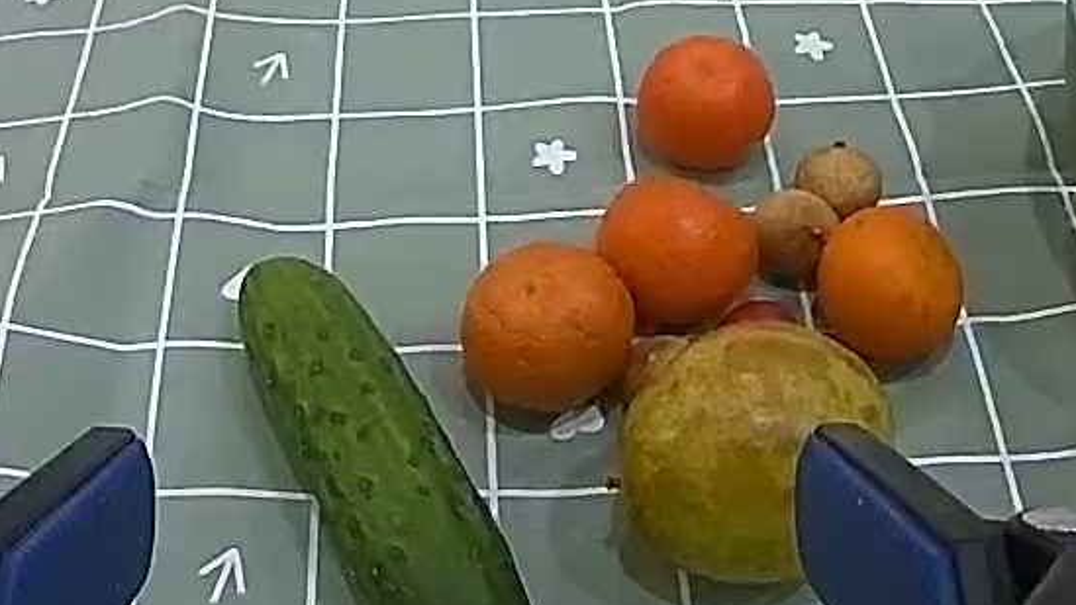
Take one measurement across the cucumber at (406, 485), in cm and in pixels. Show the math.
Physical size ≈ 3.7 cm
Opposite edges: (323, 530), (458, 458)
Apparent size = √((458 - 323)² + (530 - 458)²) = 153 px
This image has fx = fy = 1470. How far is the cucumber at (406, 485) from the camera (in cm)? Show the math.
Depth = focal length × physical size / apparent size = 1470 × 3.7 / 153 = 35.5 cm
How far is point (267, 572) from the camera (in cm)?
35.5
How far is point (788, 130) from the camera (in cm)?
46.9
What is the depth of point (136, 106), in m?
0.481
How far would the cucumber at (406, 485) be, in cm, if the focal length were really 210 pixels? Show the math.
Depth = focal length × physical size / apparent size = 210 × 3.7 / 153 = 5.1 cm
